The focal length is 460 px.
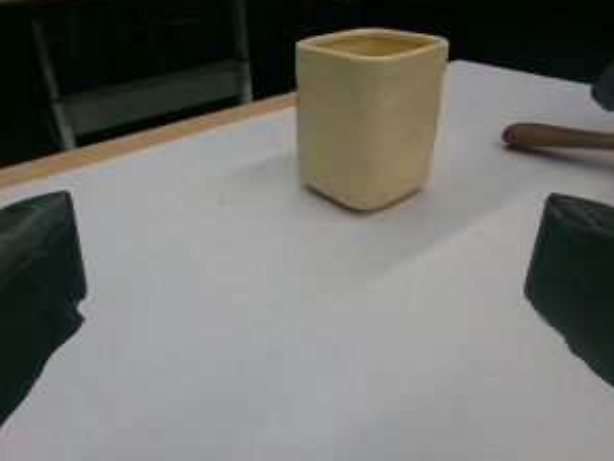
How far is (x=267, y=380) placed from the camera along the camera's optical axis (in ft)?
0.686

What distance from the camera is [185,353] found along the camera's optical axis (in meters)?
0.221

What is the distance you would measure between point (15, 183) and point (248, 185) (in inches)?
8.60

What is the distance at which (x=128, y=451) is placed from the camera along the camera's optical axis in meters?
0.177

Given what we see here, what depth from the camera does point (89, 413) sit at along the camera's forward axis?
19.0cm

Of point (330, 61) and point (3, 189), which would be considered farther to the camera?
point (3, 189)

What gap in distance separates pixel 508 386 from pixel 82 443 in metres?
0.184

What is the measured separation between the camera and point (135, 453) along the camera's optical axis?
17.6 cm

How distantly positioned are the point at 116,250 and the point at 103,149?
22.4 centimetres

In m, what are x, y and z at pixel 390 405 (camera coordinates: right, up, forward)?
(0.036, -0.076, 0.200)

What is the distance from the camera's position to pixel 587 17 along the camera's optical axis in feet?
2.457

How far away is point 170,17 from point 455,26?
1.091m

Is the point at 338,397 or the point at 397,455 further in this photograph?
the point at 338,397

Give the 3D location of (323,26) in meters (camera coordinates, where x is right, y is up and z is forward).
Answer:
(0.073, 0.923, 2.051)

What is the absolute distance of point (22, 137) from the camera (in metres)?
1.465

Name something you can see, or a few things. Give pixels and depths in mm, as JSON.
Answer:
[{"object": "cream cup", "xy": [369, 118], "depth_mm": 289}]

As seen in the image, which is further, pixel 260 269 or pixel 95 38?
pixel 95 38

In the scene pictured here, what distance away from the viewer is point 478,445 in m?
0.185
